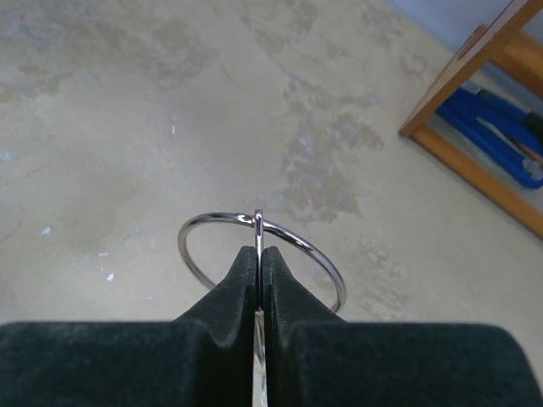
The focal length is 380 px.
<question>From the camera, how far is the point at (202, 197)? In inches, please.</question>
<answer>14.6 in.</answer>
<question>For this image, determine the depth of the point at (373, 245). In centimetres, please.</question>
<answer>38.8 cm.</answer>
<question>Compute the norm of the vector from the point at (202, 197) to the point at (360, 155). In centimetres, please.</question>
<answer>17.7 cm.</answer>
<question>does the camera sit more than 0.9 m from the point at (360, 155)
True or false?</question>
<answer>False.</answer>
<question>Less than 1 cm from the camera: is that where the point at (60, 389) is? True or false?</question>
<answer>False.</answer>
